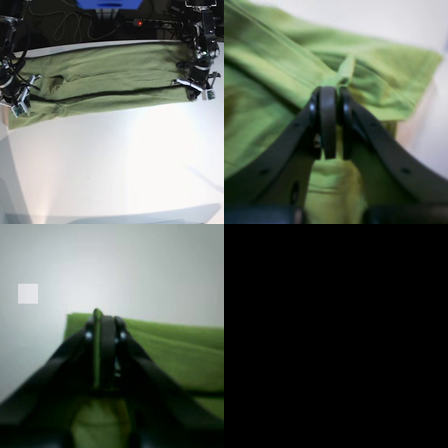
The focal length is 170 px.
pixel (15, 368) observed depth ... 12.8 centimeters
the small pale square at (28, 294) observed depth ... 14.9 centimeters
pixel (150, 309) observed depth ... 15.4 centimeters
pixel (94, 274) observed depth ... 16.1 centimeters
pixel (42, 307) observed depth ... 14.6 centimeters
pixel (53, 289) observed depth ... 15.2 centimeters
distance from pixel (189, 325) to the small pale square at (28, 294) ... 14.7 centimeters
